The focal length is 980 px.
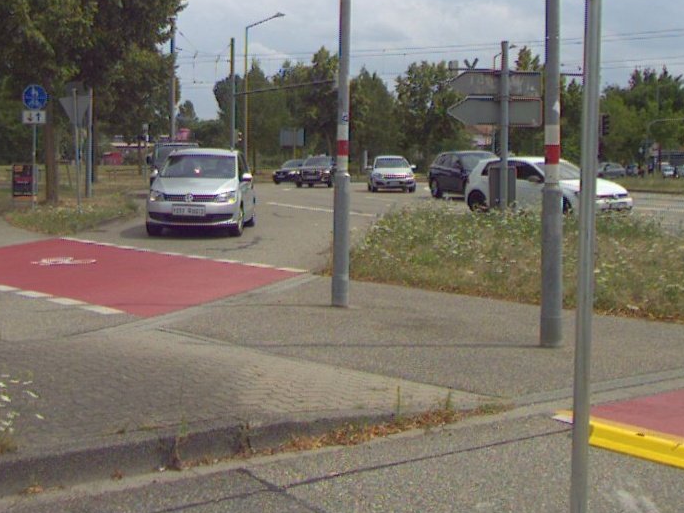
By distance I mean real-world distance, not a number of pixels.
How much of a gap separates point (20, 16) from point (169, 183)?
7500 mm

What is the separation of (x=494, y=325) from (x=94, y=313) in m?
3.41

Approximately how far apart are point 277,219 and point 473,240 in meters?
6.89

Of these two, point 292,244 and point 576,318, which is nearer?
point 576,318

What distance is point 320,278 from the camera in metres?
11.4

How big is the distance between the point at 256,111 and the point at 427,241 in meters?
63.4

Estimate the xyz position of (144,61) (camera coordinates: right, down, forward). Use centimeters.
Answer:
(-949, -899, 4641)

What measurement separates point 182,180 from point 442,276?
8.03 m

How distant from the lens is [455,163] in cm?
2647

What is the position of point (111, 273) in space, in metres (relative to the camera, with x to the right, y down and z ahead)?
(-2.68, 0.21, 11.30)

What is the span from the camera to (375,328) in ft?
27.7

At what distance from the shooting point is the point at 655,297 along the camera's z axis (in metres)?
10.1

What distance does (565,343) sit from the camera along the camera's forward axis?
8045mm

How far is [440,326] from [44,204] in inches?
662

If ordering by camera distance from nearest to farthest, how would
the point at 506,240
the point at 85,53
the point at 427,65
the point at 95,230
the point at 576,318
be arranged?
the point at 576,318, the point at 506,240, the point at 95,230, the point at 85,53, the point at 427,65

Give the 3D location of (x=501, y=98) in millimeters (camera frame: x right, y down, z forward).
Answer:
(2917, -2873, 19143)

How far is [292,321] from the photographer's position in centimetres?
885

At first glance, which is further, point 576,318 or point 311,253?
point 311,253

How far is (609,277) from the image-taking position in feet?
36.2

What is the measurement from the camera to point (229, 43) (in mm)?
60348

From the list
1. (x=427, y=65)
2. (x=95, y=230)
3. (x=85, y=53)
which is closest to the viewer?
(x=95, y=230)

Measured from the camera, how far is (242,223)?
63.6 feet

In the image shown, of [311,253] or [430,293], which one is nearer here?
[430,293]
